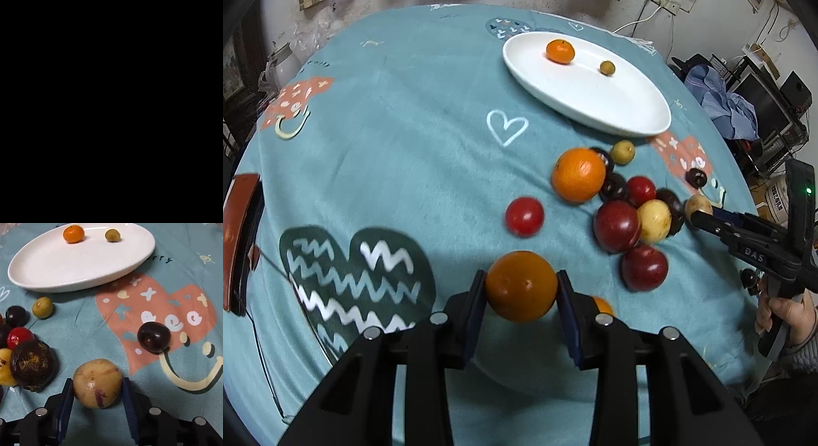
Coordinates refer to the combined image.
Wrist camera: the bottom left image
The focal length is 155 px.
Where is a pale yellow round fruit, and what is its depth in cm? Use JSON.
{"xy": [97, 386], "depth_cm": 10.8}
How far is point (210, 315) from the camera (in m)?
0.142
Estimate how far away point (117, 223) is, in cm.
25.8
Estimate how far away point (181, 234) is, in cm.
24.9
